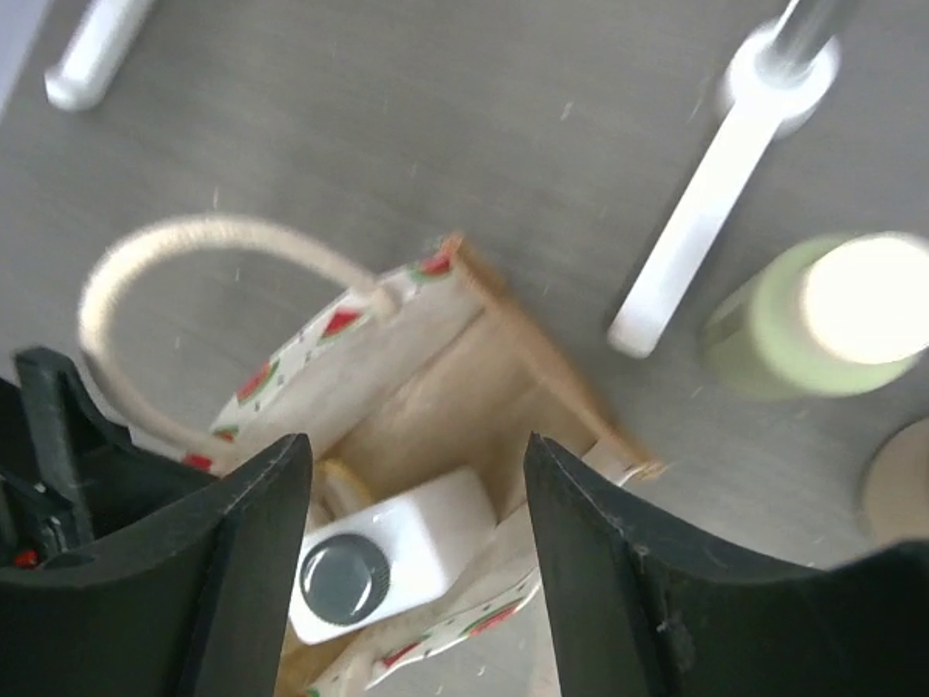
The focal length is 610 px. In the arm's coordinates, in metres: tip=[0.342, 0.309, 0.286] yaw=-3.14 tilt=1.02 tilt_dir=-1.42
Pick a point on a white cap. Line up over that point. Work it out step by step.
White cap: pixel (864, 291)
Going straight down, the gripper lands at: (520, 453)
Error right in the picture ~ 0.143 m
Error up in the picture ~ 0.058 m
Picture right, in the arm's axes = (cos(yaw), sin(yaw)) = (cos(-3.14), sin(-3.14)) = (-1.000, -0.002)
Picture up, in the arm's axes = (-sin(yaw), cos(yaw)) = (0.002, -1.000)
Move = error right * picture right + error up * picture up = 0.143 * (-1.000, -0.002) + 0.058 * (0.002, -1.000) = (-0.143, -0.058) m
Goal = tip + move = (0.342, 0.309) + (-0.143, -0.058) = (0.199, 0.251) m
Length of the move = sqrt((-0.143)**2 + (-0.058)**2) = 0.154 m
Lined up to begin with (within 0.02 m)? 0.154 >= 0.02, so no
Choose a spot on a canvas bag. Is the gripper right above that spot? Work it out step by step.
Canvas bag: pixel (421, 377)
Going straight down, the gripper lands at: (520, 453)
Error right in the picture ~ -0.067 m
Error up in the picture ~ 0.053 m
Picture right, in the arm's axes = (cos(yaw), sin(yaw)) = (cos(-3.14), sin(-3.14)) = (-1.000, -0.002)
Picture up, in the arm's axes = (-sin(yaw), cos(yaw)) = (0.002, -1.000)
Move = error right * picture right + error up * picture up = -0.067 * (-1.000, -0.002) + 0.053 * (0.002, -1.000) = (0.067, -0.053) m
Goal = tip + move = (0.342, 0.309) + (0.067, -0.053) = (0.409, 0.256) m
Length of the move = sqrt(0.067**2 + (-0.053)**2) = 0.085 m
Lined up (within 0.02 m)? 0.085 >= 0.02, so no
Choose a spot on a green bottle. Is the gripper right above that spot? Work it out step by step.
Green bottle: pixel (830, 322)
Going straight down, the gripper lands at: (520, 453)
Error right in the picture ~ 0.131 m
Error up in the picture ~ 0.047 m
Picture right, in the arm's axes = (cos(yaw), sin(yaw)) = (cos(-3.14), sin(-3.14)) = (-1.000, -0.002)
Picture up, in the arm's axes = (-sin(yaw), cos(yaw)) = (0.002, -1.000)
Move = error right * picture right + error up * picture up = 0.131 * (-1.000, -0.002) + 0.047 * (0.002, -1.000) = (-0.131, -0.047) m
Goal = tip + move = (0.342, 0.309) + (-0.131, -0.047) = (0.211, 0.262) m
Length of the move = sqrt((-0.131)**2 + (-0.047)**2) = 0.139 m
Lined up (within 0.02 m)? 0.139 >= 0.02, so no
